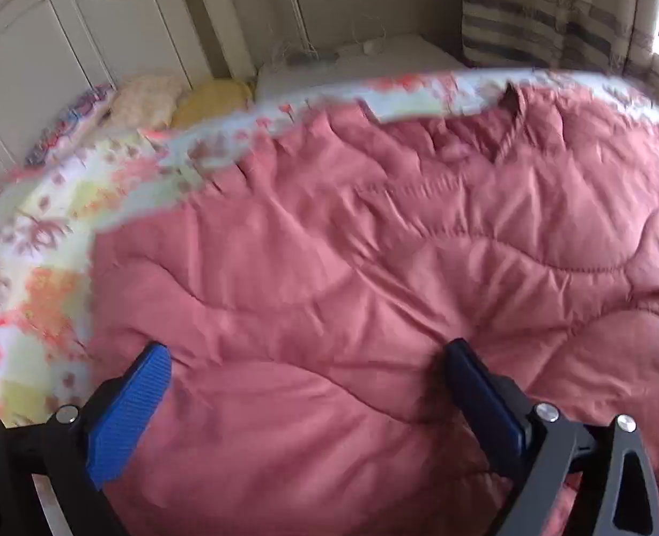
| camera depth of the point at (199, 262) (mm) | 143 |
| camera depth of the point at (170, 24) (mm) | 684 |
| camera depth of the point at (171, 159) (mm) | 303 |
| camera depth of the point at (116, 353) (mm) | 115 |
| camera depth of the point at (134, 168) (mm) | 301 |
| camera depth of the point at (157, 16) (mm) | 651 |
